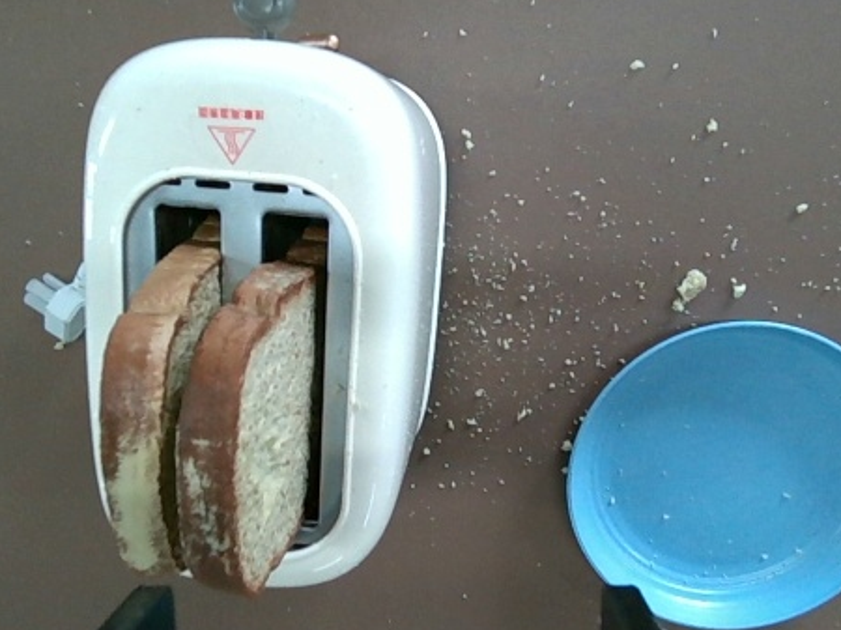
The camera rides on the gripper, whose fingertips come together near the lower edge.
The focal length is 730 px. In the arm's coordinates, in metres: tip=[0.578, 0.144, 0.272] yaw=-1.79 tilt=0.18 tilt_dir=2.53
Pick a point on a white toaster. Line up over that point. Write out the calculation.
White toaster: pixel (270, 133)
Going straight down, the gripper lands at: (451, 310)
Error right in the image ~ -0.056 m
Error up in the image ~ 0.103 m
Image right, in the arm's axes = (cos(yaw), sin(yaw)) = (cos(-1.79), sin(-1.79)) = (-0.217, -0.976)
Image up, in the arm's axes = (-sin(yaw), cos(yaw)) = (0.976, -0.217)
Move = error right * image right + error up * image up = -0.056 * (-0.217, -0.976) + 0.103 * (0.976, -0.217) = (0.113, 0.032) m
New position = tip + move = (0.578, 0.144) + (0.113, 0.032) = (0.691, 0.176) m
Distance to move = sqrt(0.113**2 + 0.032**2) = 0.117 m
Already lined up (within 0.02 m)? 0.117 >= 0.02, so no
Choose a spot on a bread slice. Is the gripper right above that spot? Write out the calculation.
Bread slice: pixel (245, 412)
Going straight down, the gripper lands at: (451, 310)
Error right in the image ~ -0.052 m
Error up in the image ~ 0.021 m (as if seen from straight overhead; perspective puts the point's pixel below the landing spot)
Image right, in the arm's axes = (cos(yaw), sin(yaw)) = (cos(-1.79), sin(-1.79)) = (-0.217, -0.976)
Image up, in the arm's axes = (-sin(yaw), cos(yaw)) = (0.976, -0.217)
Move = error right * image right + error up * image up = -0.052 * (-0.217, -0.976) + 0.021 * (0.976, -0.217) = (0.032, 0.046) m
New position = tip + move = (0.578, 0.144) + (0.032, 0.046) = (0.610, 0.190) m
Distance to move = sqrt(0.032**2 + 0.046**2) = 0.056 m
Lined up (within 0.02 m)? 0.056 >= 0.02, so no
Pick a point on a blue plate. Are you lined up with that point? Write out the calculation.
Blue plate: pixel (739, 477)
Going straight down, the gripper lands at: (451, 310)
Error right in the image ~ 0.178 m
Error up in the image ~ -0.105 m
Image right, in the arm's axes = (cos(yaw), sin(yaw)) = (cos(-1.79), sin(-1.79)) = (-0.217, -0.976)
Image up, in the arm's axes = (-sin(yaw), cos(yaw)) = (0.976, -0.217)
Move = error right * image right + error up * image up = 0.178 * (-0.217, -0.976) + (-0.105) * (0.976, -0.217) = (-0.141, -0.151) m
New position = tip + move = (0.578, 0.144) + (-0.141, -0.151) = (0.437, -0.007) m
Distance to move = sqrt((-0.141)**2 + (-0.151)**2) = 0.207 m
Lined up (within 0.02 m)? 0.207 >= 0.02, so no
